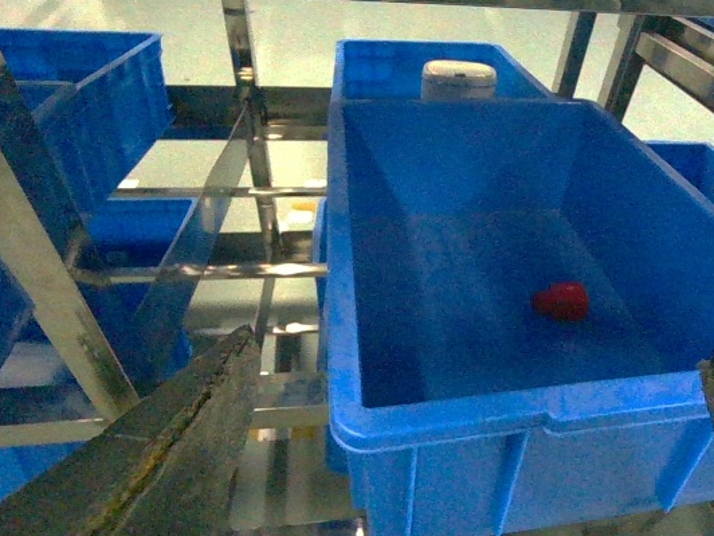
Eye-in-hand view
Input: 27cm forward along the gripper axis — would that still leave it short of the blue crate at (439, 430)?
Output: No.
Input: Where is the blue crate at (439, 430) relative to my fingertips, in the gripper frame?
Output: Left by 0.7cm, then down by 16.4cm, then forward by 11.2cm.
